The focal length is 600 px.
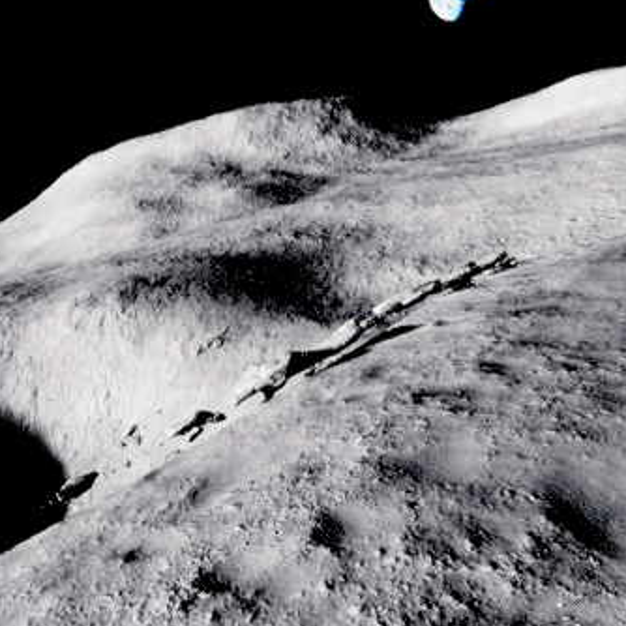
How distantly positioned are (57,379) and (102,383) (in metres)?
6.51

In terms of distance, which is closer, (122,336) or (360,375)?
(360,375)

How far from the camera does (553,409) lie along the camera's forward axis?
6.35m

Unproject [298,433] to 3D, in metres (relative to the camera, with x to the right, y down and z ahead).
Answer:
(-0.19, 1.64, 7.79)

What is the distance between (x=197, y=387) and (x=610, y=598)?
59.1m

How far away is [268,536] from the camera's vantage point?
16.3ft

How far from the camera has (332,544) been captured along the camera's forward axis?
459 centimetres

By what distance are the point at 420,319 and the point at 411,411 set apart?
21.7ft

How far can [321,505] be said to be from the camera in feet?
17.4

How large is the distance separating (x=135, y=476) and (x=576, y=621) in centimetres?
5315

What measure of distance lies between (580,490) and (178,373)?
203 ft

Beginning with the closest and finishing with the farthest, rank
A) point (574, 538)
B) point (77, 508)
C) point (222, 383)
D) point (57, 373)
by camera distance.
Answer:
point (574, 538), point (77, 508), point (222, 383), point (57, 373)

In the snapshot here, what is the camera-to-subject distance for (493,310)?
39.2 feet

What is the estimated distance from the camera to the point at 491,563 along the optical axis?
397cm

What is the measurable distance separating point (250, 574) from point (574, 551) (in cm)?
239

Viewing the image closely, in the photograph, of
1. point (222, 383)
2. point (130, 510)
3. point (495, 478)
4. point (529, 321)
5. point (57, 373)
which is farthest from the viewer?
point (57, 373)

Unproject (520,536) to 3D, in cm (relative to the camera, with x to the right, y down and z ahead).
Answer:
(153, 167, 422)

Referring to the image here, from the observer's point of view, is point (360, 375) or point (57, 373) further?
point (57, 373)

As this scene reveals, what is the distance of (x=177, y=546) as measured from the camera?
17.7 feet

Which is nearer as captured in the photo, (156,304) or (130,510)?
(130,510)

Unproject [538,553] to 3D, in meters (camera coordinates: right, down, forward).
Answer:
(1.59, 1.70, 3.98)

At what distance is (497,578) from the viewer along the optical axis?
3.80 meters

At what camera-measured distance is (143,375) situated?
65980 millimetres
